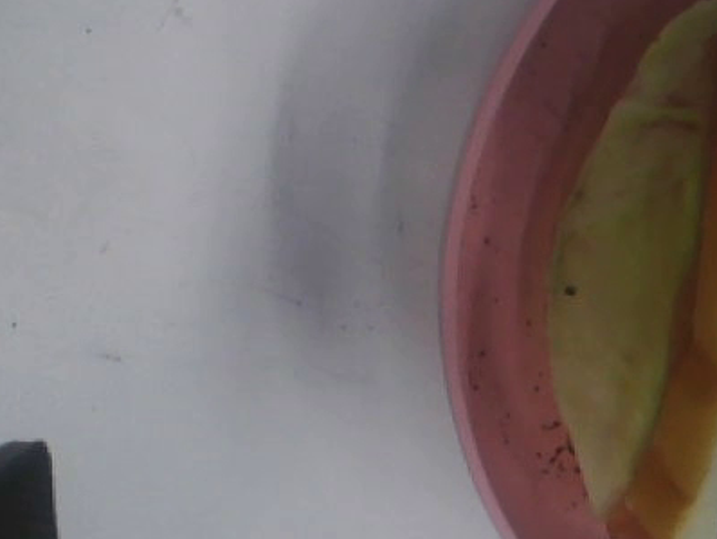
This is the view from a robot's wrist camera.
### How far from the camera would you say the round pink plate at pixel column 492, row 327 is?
8.5 in

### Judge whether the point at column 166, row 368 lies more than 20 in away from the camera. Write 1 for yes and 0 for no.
0

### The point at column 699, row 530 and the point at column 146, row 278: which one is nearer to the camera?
the point at column 699, row 530

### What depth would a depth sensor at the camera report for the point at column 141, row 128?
8.4 in

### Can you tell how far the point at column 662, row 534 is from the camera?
7.5 in

